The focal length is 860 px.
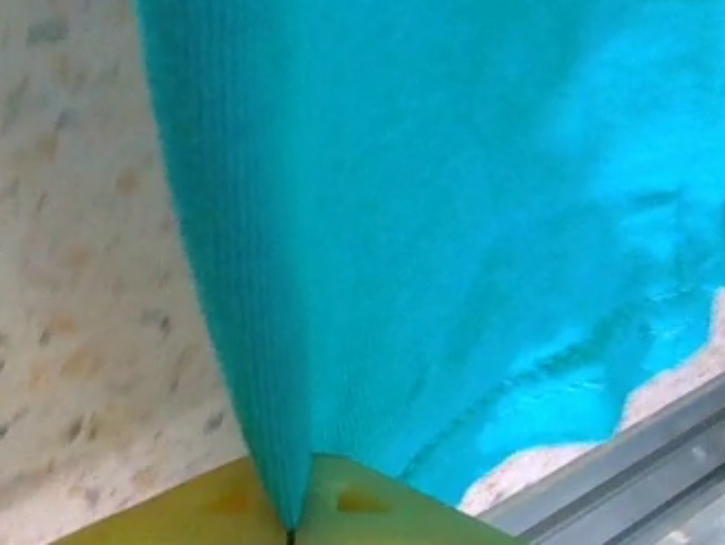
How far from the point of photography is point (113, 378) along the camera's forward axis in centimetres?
9.5

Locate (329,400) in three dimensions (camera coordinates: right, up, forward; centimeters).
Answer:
(-0.4, -1.6, 11.0)

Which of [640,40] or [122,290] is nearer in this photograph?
[122,290]

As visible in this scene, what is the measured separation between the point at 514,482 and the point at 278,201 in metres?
0.110

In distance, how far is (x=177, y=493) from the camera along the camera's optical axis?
81 mm

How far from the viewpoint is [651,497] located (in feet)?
0.775

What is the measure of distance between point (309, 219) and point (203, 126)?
2.1cm

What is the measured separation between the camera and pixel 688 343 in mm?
170

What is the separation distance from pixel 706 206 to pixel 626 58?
0.148 ft

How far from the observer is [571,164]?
0.123 m

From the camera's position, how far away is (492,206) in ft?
0.380

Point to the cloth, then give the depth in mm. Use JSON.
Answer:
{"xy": [499, 38], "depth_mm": 101}

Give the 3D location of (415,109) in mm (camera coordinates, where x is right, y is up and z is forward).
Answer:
(6, 19, 98)

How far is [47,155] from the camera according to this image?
0.075 metres

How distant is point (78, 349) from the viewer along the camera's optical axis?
0.089 m

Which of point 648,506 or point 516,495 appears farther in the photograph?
point 648,506

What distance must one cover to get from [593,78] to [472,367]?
4.4 cm

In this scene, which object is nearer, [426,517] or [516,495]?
[426,517]
